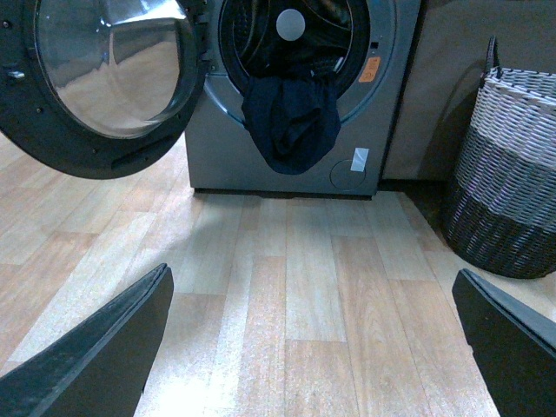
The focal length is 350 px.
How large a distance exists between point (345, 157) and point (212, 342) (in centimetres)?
70.7

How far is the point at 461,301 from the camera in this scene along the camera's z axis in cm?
9.8

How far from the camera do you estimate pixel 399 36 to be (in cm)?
90.7

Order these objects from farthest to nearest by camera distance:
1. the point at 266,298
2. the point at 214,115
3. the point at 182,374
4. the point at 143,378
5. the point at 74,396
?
the point at 214,115
the point at 266,298
the point at 182,374
the point at 143,378
the point at 74,396

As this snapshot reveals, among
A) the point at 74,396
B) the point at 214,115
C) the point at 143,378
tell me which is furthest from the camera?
the point at 214,115

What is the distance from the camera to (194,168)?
45.64 inches

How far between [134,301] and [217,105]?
3.330 ft

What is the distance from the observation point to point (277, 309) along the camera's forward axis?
2.579 ft

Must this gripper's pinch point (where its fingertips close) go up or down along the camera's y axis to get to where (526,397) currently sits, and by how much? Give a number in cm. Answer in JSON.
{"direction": "down", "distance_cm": 2.3}

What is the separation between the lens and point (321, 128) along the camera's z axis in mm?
985

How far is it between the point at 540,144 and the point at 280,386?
2.441ft

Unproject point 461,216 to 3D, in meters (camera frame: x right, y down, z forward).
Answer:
(0.521, 0.010, 0.977)

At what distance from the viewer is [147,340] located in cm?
8.7

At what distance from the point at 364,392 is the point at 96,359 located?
0.667 m

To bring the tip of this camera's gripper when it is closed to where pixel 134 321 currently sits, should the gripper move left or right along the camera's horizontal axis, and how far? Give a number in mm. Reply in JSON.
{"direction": "left", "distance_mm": 43}

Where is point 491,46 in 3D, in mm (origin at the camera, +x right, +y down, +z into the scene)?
(574, -449, 923)

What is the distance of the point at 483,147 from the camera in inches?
34.45

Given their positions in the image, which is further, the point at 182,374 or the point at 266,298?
the point at 266,298

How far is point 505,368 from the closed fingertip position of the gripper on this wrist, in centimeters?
5.2

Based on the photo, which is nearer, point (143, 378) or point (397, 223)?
point (143, 378)

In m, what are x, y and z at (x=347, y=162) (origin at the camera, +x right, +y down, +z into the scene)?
(0.229, -0.168, 1.136)

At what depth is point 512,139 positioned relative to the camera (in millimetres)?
794

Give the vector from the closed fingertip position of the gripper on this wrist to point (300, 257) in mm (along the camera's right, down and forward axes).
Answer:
(49, 101, 830)

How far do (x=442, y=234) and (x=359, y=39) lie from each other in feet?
2.027

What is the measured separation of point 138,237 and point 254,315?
16.29 inches

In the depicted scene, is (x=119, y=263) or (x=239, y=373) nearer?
(x=239, y=373)

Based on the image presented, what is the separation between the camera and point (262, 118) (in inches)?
38.63
